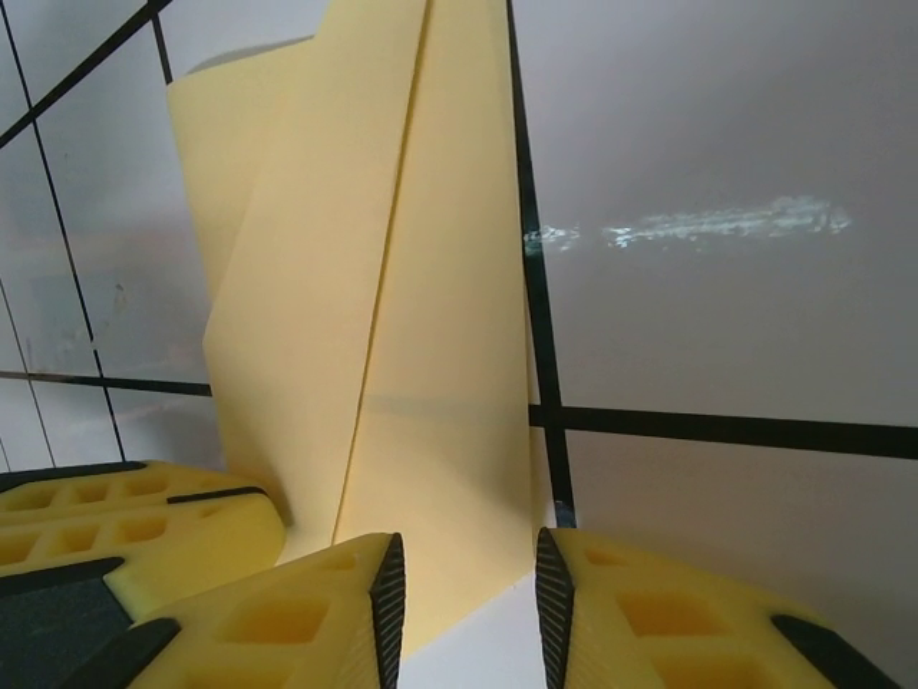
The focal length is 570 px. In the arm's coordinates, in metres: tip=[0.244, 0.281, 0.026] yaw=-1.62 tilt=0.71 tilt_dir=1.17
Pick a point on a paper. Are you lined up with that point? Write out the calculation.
Paper: at (387, 316)
Going straight down, the gripper lands at: (521, 522)
Offset right in the picture ≈ -0.031 m
Offset up in the picture ≈ 0.036 m
Picture right, in the arm's axes = (cos(yaw), sin(yaw)) = (cos(-1.62), sin(-1.62)) = (-0.049, -0.999)
Picture up, in the arm's axes = (-sin(yaw), cos(yaw)) = (0.999, -0.049)
Move = offset right × picture right + offset up × picture up = -0.031 × (-0.049, -0.999) + 0.036 × (0.999, -0.049) = (0.037, 0.029) m
Goal = tip + move = (0.244, 0.281) + (0.037, 0.029) = (0.281, 0.310) m
Distance to move = √(0.037² + 0.029²) = 0.047 m
Lined up (within 0.02 m)? 0.047 ≥ 0.02, so no
